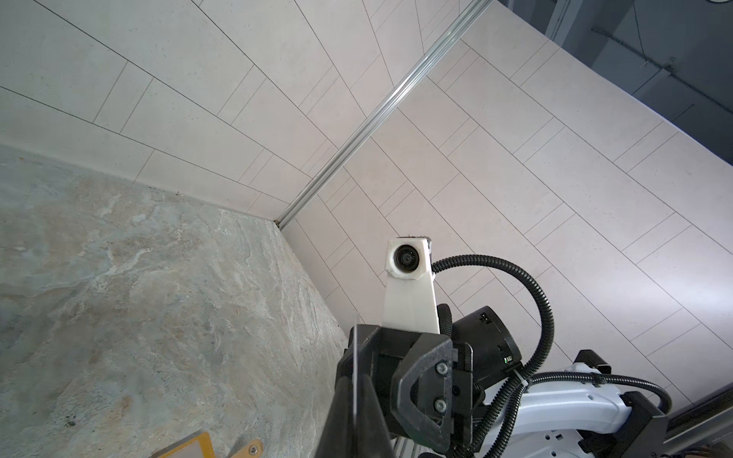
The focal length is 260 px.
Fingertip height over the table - 31 centimeters
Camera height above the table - 36 centimeters
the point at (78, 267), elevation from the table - 0 centimeters
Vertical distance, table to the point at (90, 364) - 0 centimeters
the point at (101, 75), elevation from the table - 15 centimeters
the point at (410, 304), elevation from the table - 32 centimeters
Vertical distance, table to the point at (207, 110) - 20 centimeters
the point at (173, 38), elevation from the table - 26 centimeters
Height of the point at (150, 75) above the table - 19 centimeters
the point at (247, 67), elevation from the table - 31 centimeters
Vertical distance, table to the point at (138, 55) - 21 centimeters
